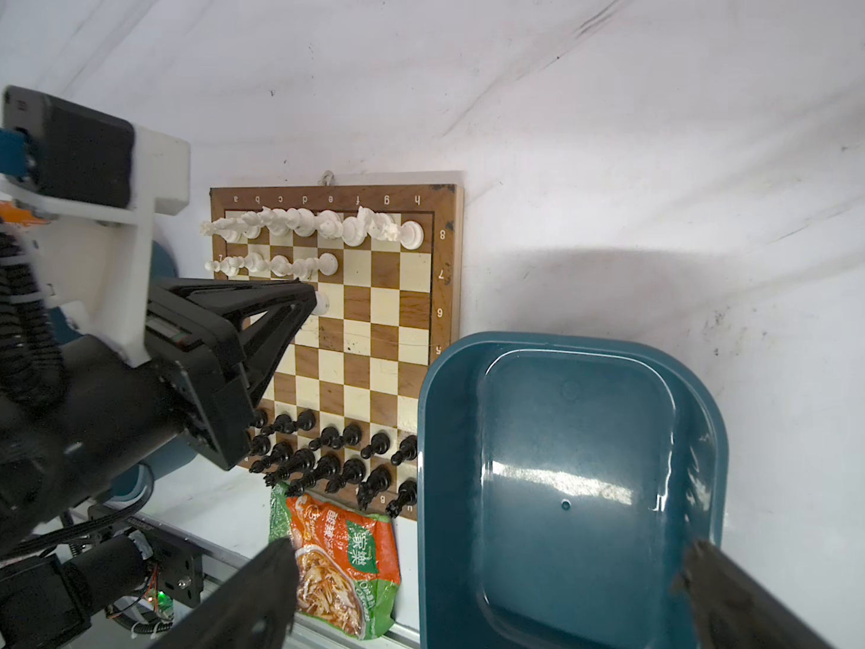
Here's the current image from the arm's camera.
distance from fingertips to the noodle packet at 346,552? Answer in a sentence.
The noodle packet at 346,552 lies roughly 30.5 centimeters from the fingertips.
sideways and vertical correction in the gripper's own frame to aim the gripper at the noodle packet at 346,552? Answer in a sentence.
To line the gripper up with the noodle packet at 346,552 in its own frame, it should move 12.1 centimeters left and 22.4 centimeters down.
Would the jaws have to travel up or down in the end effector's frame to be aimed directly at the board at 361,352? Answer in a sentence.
In the tool frame, the vertical direction toward the board at 361,352 is down.
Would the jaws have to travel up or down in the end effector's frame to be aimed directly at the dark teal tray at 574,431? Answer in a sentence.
In the gripper frame, pointing straight at the dark teal tray at 574,431 requires the gripper to move down.
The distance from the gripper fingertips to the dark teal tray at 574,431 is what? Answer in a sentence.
Measured from the fingertips, the dark teal tray at 574,431 is 18.7 centimeters away.
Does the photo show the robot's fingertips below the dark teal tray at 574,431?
Yes.
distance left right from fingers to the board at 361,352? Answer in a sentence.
The sideways correction needed to align the end effector with the board at 361,352 is 9.6 centimeters left.
